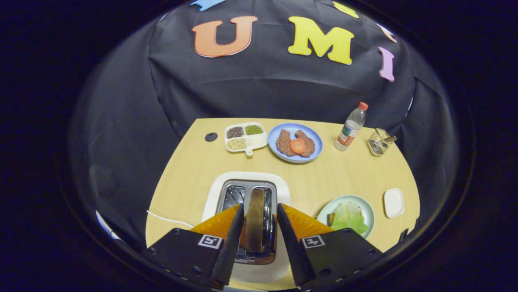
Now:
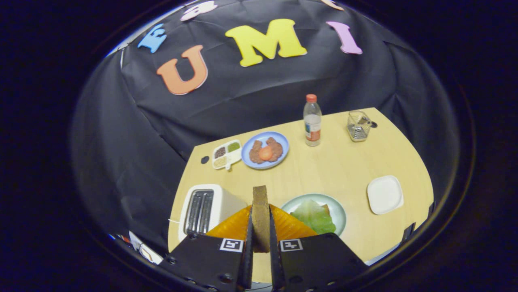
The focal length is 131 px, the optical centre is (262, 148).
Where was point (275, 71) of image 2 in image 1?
[317, 69]
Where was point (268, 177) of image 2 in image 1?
[299, 172]
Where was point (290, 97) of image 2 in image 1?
[318, 97]
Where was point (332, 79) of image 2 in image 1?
[360, 94]
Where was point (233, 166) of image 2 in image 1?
[254, 152]
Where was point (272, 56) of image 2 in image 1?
[320, 55]
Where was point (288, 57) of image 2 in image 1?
[334, 61]
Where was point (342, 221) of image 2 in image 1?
[371, 221]
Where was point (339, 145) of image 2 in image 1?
[361, 154]
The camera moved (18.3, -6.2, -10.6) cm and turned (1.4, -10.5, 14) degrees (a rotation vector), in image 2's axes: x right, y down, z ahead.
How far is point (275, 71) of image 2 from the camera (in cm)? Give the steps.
Same point in image 1: (317, 69)
Lens distortion: too large to triangulate
Depth ~ 56.6 cm
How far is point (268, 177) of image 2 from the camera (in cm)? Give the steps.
Same point in image 1: (299, 172)
Lens distortion: too large to triangulate
Depth ~ 46.2 cm
